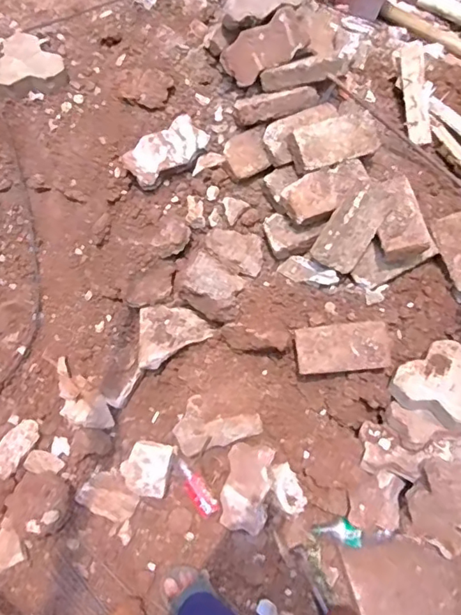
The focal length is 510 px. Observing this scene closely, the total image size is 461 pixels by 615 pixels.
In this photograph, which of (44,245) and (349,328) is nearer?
(349,328)

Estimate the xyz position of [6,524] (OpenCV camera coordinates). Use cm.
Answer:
(-57.0, 54.1, 132.5)

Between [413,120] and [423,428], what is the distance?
2.487 feet

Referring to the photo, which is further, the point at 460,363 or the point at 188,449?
the point at 188,449

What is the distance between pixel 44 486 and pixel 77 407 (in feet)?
0.660

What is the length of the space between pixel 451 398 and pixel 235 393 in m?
0.502

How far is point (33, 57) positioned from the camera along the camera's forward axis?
1265mm

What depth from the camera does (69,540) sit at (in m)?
1.343

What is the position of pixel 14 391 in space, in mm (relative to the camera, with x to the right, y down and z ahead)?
(-601, 227, 1414)

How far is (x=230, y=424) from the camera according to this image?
1.336 meters

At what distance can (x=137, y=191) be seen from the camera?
1.313 m

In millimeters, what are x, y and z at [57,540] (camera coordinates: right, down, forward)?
(-440, 582, 1338)

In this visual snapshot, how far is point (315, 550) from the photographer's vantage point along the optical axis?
1.377m

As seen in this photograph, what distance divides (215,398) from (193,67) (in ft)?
2.842

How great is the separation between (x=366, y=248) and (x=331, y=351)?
0.863ft

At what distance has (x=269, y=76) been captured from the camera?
1.224 metres

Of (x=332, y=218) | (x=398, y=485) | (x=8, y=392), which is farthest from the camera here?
(x=8, y=392)

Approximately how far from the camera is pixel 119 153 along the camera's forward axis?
4.339 feet

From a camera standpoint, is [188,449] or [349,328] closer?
[349,328]

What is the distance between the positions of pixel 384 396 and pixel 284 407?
25.0 centimetres

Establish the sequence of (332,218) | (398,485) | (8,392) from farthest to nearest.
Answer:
1. (8,392)
2. (398,485)
3. (332,218)

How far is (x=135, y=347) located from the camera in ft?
4.524

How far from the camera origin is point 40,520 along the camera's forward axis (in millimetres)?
1255
